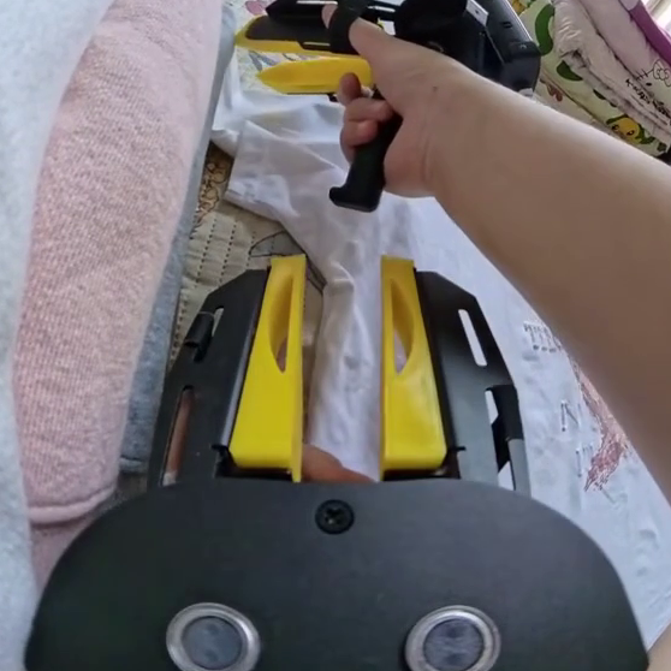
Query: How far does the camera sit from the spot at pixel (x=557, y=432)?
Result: ~8.7in
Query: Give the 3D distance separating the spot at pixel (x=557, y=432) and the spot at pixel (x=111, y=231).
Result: ~11.2in
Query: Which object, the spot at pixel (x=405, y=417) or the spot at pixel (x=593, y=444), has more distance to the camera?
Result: the spot at pixel (x=593, y=444)
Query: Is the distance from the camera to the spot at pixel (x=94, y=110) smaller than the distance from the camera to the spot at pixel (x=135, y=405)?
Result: yes
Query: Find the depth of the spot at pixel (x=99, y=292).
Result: ~2.6in
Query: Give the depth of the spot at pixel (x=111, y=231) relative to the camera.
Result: ~2.6in
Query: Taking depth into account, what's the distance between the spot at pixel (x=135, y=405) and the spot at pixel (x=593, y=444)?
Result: ~12.5in
